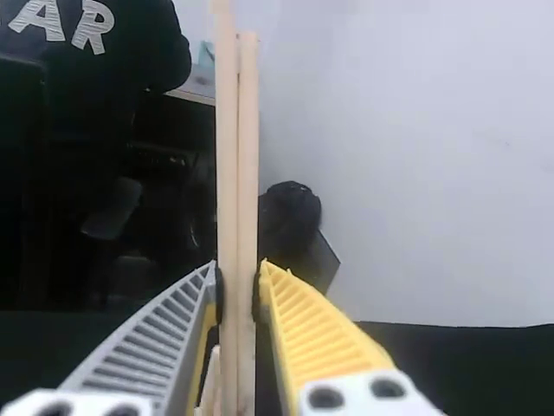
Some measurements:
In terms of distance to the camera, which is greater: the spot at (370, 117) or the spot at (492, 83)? spot at (370, 117)
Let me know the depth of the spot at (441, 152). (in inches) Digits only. 22.9
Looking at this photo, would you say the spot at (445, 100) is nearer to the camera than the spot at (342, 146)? Yes.
